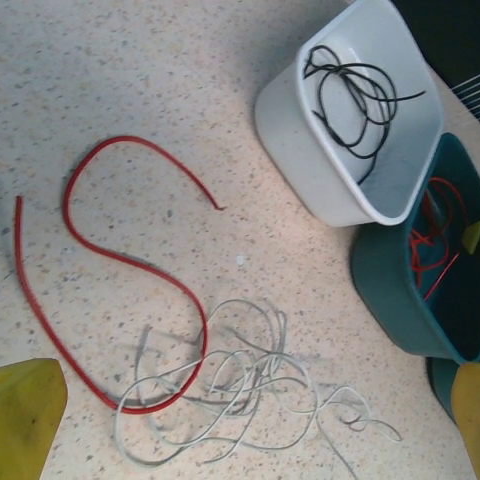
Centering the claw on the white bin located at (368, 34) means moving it 0.119 metres right and 0.081 metres up.
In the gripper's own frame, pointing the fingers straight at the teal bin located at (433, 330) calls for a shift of 0.149 metres right and 0.145 metres down.
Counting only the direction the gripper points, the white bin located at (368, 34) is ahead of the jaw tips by 0.415 metres.
